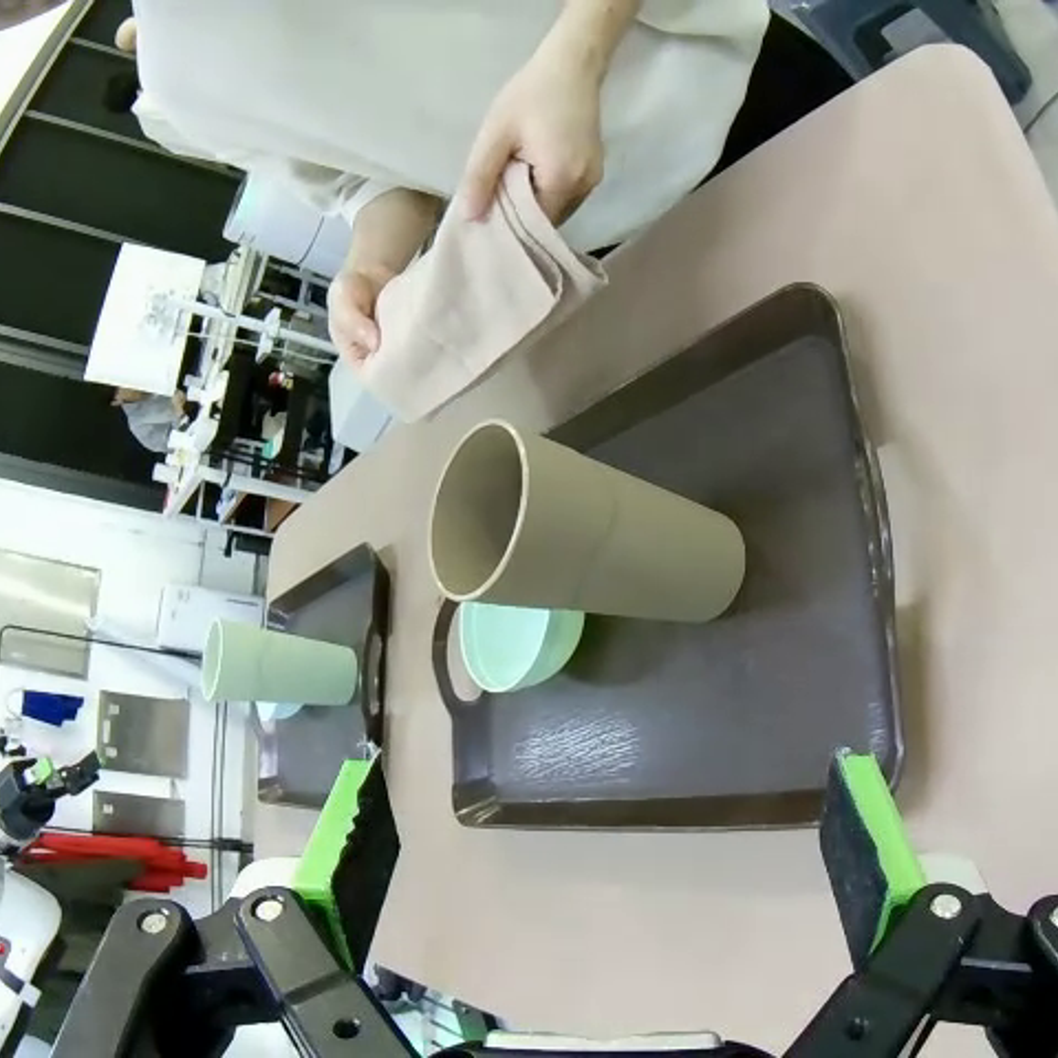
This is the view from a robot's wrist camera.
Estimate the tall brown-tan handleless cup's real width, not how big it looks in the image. 71 millimetres
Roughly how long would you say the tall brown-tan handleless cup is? 166 millimetres
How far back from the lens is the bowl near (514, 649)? 541 millimetres
